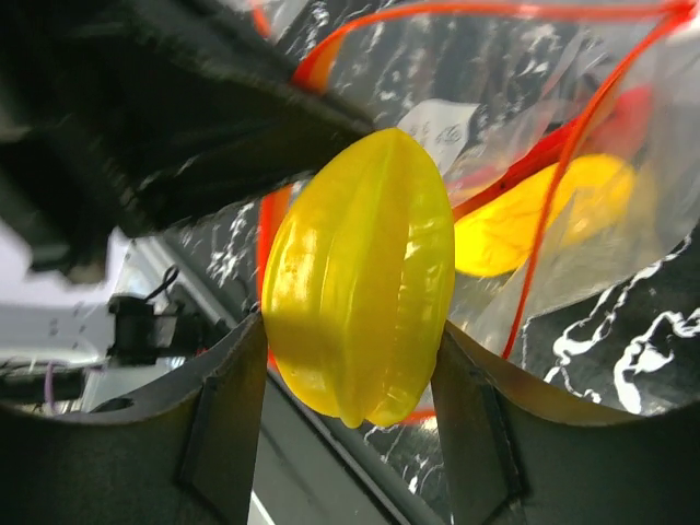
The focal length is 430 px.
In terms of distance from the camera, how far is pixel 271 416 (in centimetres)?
49.4

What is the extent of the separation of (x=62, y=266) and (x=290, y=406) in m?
0.40

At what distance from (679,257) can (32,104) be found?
0.33m

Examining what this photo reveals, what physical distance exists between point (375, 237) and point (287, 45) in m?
0.53

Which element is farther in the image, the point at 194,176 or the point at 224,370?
the point at 194,176

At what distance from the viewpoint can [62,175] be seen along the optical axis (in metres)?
0.11

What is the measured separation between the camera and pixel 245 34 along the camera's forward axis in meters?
0.12

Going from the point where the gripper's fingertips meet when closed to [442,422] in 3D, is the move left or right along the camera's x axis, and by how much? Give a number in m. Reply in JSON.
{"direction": "right", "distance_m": 0.027}

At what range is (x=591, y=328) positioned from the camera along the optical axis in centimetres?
29.6

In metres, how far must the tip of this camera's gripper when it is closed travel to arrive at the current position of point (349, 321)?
0.04

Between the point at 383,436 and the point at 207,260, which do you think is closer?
the point at 383,436

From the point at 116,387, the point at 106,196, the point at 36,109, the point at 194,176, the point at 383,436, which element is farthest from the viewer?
the point at 116,387

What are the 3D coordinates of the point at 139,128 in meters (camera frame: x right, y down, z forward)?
(-0.059, -0.038, 0.116)

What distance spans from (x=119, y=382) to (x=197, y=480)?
814 mm

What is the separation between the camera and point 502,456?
0.07 metres

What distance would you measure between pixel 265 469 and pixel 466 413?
0.46 meters

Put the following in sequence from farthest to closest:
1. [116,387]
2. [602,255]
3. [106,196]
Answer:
[116,387]
[602,255]
[106,196]

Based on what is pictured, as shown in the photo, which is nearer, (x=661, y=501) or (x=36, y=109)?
(x=661, y=501)

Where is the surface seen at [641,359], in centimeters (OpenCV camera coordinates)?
(18.6, 6.0, 27.5)

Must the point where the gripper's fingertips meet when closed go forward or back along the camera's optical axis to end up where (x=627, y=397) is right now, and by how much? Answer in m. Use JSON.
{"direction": "forward", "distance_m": 0.129}

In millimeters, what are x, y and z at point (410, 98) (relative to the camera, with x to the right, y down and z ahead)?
(55, -164, 417)

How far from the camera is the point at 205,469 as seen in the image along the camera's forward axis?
7.9 centimetres

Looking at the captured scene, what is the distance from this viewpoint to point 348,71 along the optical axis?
0.47m

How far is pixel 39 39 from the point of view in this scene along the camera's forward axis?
0.266 feet

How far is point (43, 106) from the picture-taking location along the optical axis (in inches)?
3.45

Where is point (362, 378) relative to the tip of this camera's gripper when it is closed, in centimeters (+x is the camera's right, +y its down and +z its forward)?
(0.4, 1.3, -2.6)

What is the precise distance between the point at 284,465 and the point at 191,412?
1.457 ft
